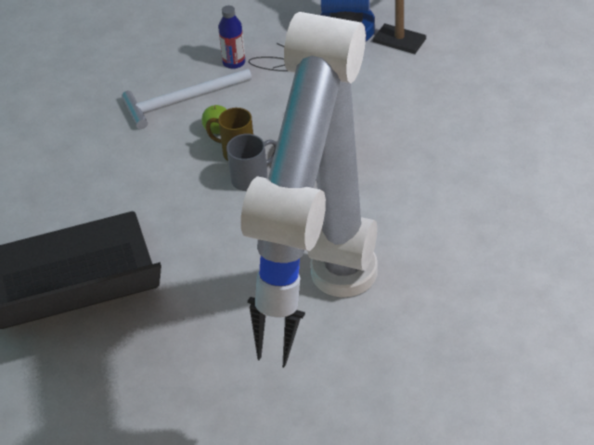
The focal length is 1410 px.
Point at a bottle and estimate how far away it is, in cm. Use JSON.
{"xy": [231, 39], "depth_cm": 320.5}
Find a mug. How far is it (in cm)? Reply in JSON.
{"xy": [248, 159], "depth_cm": 291.8}
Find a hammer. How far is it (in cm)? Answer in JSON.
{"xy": [178, 95], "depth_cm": 317.9}
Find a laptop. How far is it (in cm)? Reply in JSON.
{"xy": [73, 266], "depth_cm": 284.4}
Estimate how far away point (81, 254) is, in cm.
286.7
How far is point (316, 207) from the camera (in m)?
2.247
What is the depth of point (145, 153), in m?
3.084
